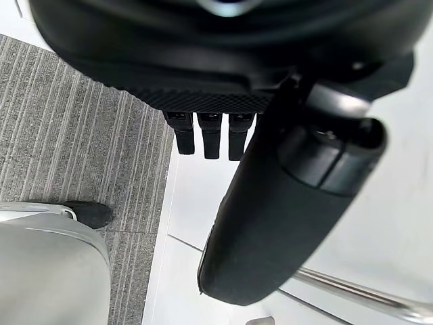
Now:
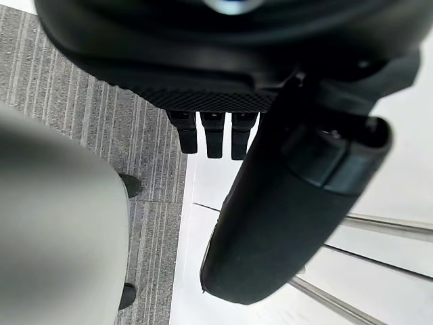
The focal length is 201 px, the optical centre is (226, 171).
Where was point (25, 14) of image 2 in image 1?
[6, 38]
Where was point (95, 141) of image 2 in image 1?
[65, 167]
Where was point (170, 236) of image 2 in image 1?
[141, 271]
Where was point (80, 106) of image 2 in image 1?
[53, 131]
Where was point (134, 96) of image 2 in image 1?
[114, 122]
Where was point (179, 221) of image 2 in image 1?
[152, 253]
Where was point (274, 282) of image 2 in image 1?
on the gripper
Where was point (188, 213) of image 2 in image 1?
[162, 246]
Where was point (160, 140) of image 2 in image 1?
[137, 167]
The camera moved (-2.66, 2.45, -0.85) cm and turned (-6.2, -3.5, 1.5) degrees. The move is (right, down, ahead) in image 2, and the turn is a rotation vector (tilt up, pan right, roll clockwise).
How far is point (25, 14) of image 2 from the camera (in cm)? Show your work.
In image 1: (6, 38)
Lens distortion: too large to triangulate
Depth by eye ~ 50.3 cm
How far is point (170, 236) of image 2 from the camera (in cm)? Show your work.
In image 1: (141, 271)
Lens distortion: small
With the camera's turn undone = (141, 271) rotated by (6.2, 3.5, -1.5) degrees = (161, 245)
Parallax in x = 161 - 170 = -9 px, too small to triangulate
Depth by eye ~ 64.4 cm
